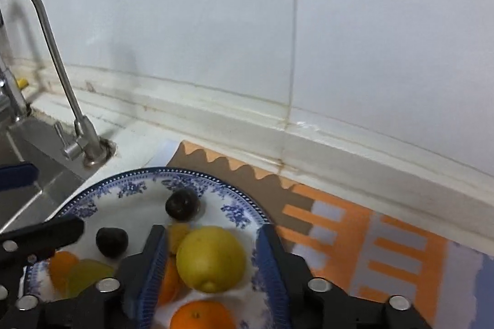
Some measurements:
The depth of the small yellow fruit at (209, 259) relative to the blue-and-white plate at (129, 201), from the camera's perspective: closer.
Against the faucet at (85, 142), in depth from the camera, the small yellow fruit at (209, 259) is closer.
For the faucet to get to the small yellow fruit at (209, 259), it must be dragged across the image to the right.
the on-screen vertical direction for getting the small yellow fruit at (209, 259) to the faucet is up
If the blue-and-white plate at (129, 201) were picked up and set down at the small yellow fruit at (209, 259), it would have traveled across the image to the right.
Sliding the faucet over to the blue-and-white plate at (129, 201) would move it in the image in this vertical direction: down.
